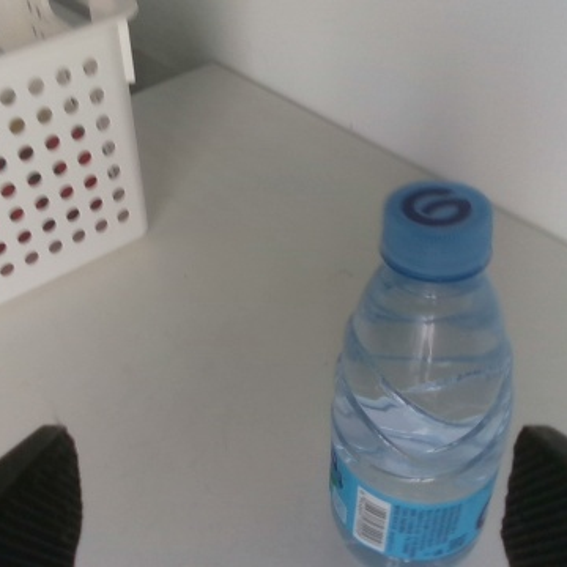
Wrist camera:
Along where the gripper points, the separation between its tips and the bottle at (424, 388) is 12 cm.
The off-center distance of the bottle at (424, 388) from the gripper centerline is 5 cm right.
